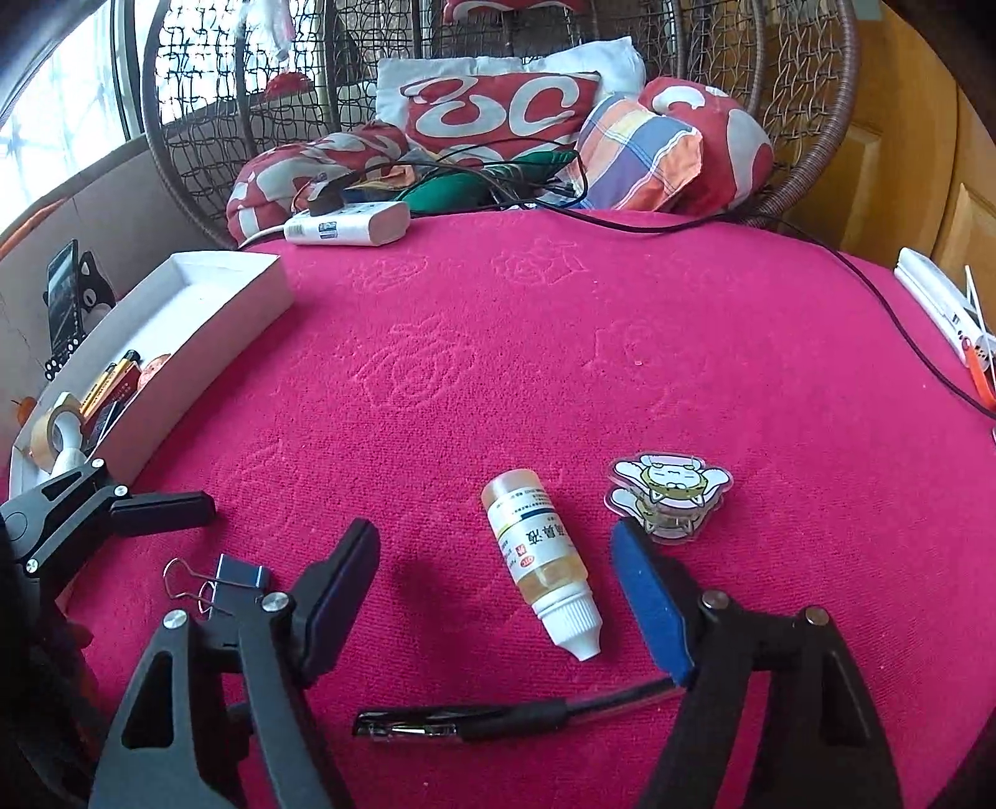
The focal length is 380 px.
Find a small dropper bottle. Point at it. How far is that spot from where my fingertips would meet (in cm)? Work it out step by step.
Where the fingertips would meet: pixel (497, 526), depth ≈ 12.9 cm
Small dropper bottle: pixel (544, 563), depth ≈ 9.9 cm
Ahead = object depth − fingertip depth = 9.9 − 12.9 = -3.0 cm
Right of the fingertips ≈ 1.3 cm
Down from the fingertips ≈ 0.2 cm
Total distance = √(ahead² + right² + down²) = √((-3.0)² + 1.3² + 0.2²) = 3.3 cm
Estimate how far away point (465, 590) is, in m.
0.115
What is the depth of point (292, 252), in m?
0.317
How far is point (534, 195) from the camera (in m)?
0.433
